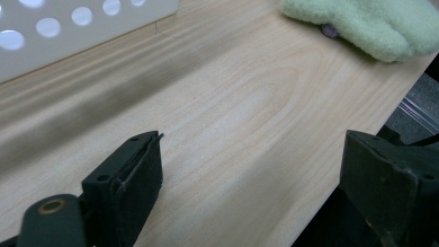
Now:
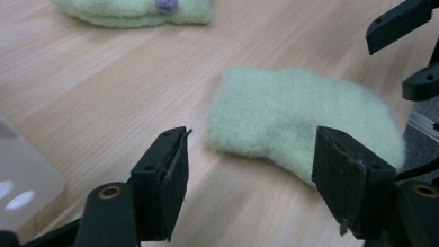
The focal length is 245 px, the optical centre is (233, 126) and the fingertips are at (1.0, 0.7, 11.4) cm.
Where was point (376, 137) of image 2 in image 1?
[423, 17]
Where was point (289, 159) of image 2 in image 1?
[349, 22]
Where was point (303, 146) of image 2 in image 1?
[361, 16]
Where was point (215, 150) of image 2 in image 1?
[289, 13]
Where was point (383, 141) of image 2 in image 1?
[429, 21]
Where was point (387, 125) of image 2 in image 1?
[434, 13]
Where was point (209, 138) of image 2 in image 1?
[287, 1]
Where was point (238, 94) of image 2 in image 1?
out of view
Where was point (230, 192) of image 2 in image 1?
[296, 46]
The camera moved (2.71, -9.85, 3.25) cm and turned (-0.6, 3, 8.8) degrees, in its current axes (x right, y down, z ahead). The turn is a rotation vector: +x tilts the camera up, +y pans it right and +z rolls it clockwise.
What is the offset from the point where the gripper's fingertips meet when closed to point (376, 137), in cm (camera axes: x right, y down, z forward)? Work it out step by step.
Same point in image 1: (423, 17)
Lens distortion: small
Without the rotation = (423, 17) rotated by (0.6, -3, -8.8) degrees = (386, -8)
Disparity in y = -8 - 137 = -145 px
Pixels from centre = -8 - 126 = -134 px
Depth = (focal length * move down - pixels from centre * move ahead) / disparity = (245 * (-9.85) - (-134) * 3.25) / (-145) = (-2413.25 - (-435.5)) / (-145) = -1977.75 / (-145) = 13.6 cm
Right of the camera = (x - centre x) * depth / focal length = (376 - 233) * 13.6 / 245 = 7.9 cm
Down from the camera = (y - centre y) * depth / focal length = (137 - 126) * 13.6 / 245 = 0.6 cm
Offset = (right, down, depth) - fingertips = (7.9, 0.6, 13.6) - (1.0, 0.7, 11.4) = (6.9, -0.1, 2.2) cm
Between the fingers? no
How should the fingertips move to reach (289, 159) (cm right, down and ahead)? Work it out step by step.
Same point in image 1: (349, 22)
Lens distortion: small
Without the rotation = (349, 22) rotated by (0.6, -3, -8.8) degrees = (317, 6)
Disparity in y = 6 - 159 = -153 px
Pixels from centre = 6 - 126 = -120 px
Depth = (focal length * move down - pixels from centre * move ahead) / disparity = (245 * (-9.85) - (-120) * 3.25) / (-153) = (-2413.25 - (-390)) / (-153) = -2023.25 / (-153) = 13.2 cm
Right of the camera = (x - centre x) * depth / focal length = (289 - 233) * 13.2 / 245 = 3.0 cm
Down from the camera = (y - centre y) * depth / focal length = (159 - 126) * 13.2 / 245 = 1.8 cm
Offset = (right, down, depth) - fingertips = (3.0, 1.8, 13.2) - (1.0, 0.7, 11.4) = (2.0, 1.1, 1.8) cm
Between the fingers? maybe
